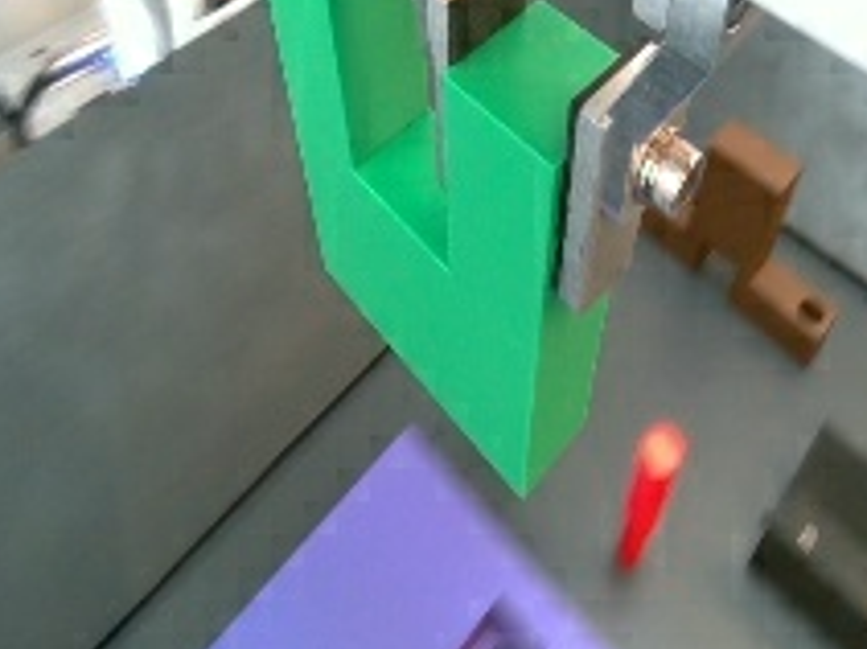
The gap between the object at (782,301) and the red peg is 177 millimetres.
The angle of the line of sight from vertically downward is 40°.
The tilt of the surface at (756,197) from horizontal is 90°.
